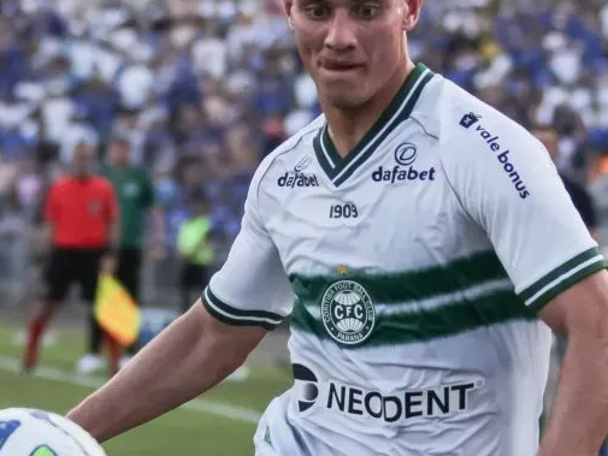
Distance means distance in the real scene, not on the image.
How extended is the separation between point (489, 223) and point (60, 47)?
3428 cm

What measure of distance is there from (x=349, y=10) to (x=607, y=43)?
1169 inches

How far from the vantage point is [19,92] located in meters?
36.6

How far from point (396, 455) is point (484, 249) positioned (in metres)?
0.48

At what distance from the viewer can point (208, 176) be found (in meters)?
30.9

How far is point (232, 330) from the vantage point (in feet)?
17.7

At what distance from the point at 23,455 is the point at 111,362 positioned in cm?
1568

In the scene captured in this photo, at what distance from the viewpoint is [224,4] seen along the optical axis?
129ft

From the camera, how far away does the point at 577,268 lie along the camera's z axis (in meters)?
4.42

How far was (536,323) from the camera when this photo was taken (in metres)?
4.83

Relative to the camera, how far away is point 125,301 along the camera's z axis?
2014 centimetres

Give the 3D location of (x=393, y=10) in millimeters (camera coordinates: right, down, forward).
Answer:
(185, -453, 4786)

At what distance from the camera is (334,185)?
4.95m

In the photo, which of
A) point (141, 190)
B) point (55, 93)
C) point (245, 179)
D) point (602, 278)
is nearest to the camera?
point (602, 278)

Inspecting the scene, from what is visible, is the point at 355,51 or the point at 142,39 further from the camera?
the point at 142,39

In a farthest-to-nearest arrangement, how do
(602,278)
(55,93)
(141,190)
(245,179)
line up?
(55,93) > (245,179) > (141,190) > (602,278)

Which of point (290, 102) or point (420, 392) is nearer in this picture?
point (420, 392)

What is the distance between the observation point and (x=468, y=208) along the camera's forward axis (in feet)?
15.3

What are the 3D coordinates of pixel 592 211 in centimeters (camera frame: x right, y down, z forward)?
(183, -11, 1460)

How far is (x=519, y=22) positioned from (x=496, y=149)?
31.2m

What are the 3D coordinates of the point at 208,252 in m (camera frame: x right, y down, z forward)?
(-1.13, 0.29, 27.24)

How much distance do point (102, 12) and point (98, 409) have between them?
1383 inches

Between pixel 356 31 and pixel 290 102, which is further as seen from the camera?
pixel 290 102
